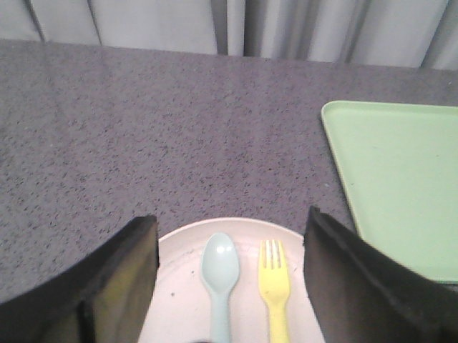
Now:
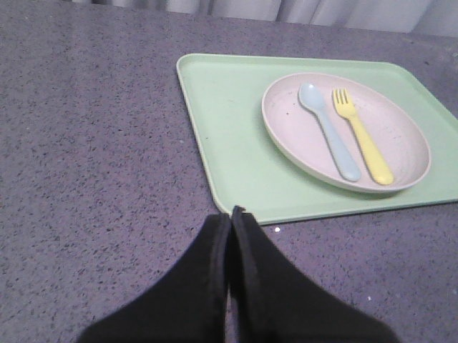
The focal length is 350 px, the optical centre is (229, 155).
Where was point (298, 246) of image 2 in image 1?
hidden
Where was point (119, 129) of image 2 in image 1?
[270, 168]
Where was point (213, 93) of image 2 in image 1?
[357, 140]
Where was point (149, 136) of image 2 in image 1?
[296, 177]
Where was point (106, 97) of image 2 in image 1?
[258, 139]
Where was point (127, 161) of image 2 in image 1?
[277, 198]
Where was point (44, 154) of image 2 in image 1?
[210, 186]
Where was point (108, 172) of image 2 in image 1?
[261, 207]
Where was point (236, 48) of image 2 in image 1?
[379, 95]
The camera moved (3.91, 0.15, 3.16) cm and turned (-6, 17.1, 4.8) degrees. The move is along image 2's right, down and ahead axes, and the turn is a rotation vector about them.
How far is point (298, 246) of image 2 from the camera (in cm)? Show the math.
Match in image 1: hidden, so can't triangulate
Depth ≈ 31.1 cm
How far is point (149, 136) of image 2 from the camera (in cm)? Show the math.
Match in image 1: (296, 177)
Lens distortion: small
With the camera's turn undone = (296, 177) rotated by (6, -17.1, -4.8) degrees = (191, 139)
Parallax in x = 191 - 149 = 42 px
Pixels from centre = 191 - 229 = -38 px
Depth = (focal length * move right - pixels from centre * move ahead) / parallax = (350 * 3.91 - (-38) * 3.16) / 42 = (1368.5 - (-120.08)) / 42 = 1488.58 / 42 = 35.4 cm
